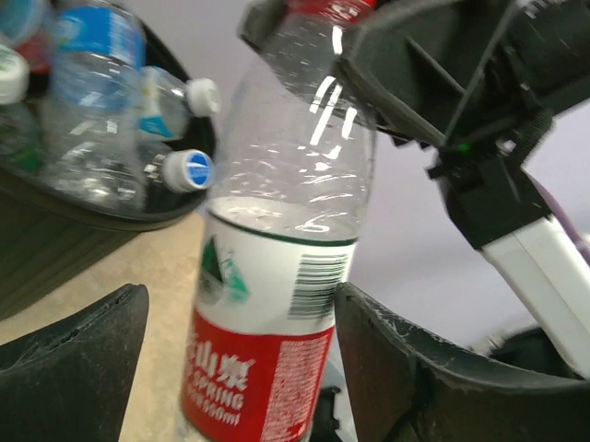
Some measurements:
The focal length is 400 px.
Q: In 'from the camera, the red-capped bottle at <288, 193> is on the ___ of the blue label at <198, 163>', which option is incorrect, left or right?
[A] right [B] left
A: [B] left
Q: If the red-capped bottle at <288, 193> started tipping sideways toward the blue label at <198, 163>, which side of the red-capped bottle at <288, 193>, left or right as the camera sees it, would need a brace?
[A] right [B] left
A: [B] left
